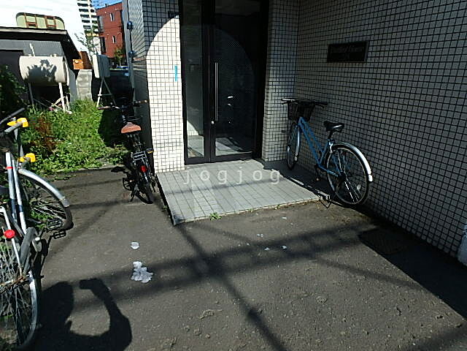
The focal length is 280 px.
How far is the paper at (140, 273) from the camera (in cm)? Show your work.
Opposite edges: (141, 262), (141, 282)
True size ≈ 14.8 cm
Size in the image = 282 - 262 = 20 px
Distance from the camera = focal length · true size / size in the image = 280 · 14.8 / 20 = 207.2 cm
